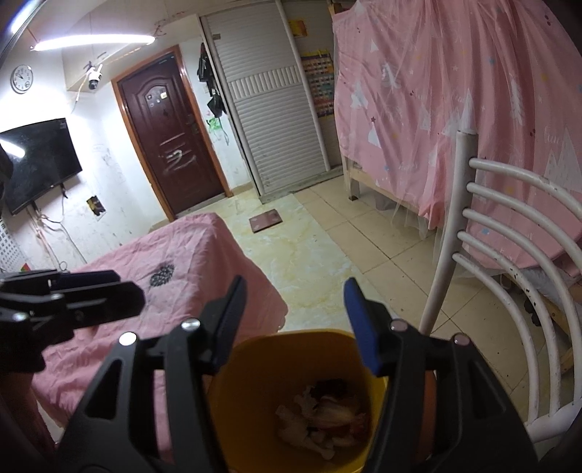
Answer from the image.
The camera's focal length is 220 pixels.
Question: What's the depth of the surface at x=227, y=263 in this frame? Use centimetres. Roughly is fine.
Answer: About 35 cm.

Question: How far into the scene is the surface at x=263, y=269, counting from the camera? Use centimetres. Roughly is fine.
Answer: About 143 cm.

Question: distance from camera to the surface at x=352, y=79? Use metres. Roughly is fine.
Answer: About 1.19 m.

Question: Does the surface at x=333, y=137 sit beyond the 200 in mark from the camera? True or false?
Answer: False.

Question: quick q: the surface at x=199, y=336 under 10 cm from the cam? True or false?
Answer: True.

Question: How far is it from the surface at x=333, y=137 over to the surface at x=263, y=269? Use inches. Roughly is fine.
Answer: About 60 in.

